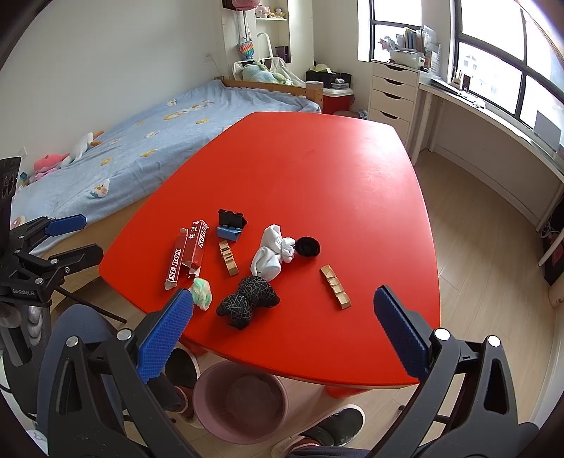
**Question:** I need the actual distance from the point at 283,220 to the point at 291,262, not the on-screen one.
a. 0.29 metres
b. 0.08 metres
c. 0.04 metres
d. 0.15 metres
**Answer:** b

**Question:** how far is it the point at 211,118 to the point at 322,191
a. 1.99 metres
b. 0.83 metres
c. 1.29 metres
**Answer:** b

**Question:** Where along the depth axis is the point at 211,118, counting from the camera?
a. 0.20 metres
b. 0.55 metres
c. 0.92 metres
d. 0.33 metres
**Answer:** c

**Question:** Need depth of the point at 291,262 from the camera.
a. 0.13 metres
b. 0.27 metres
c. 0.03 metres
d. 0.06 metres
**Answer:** b

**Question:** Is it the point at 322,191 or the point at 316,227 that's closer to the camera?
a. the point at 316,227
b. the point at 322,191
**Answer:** a

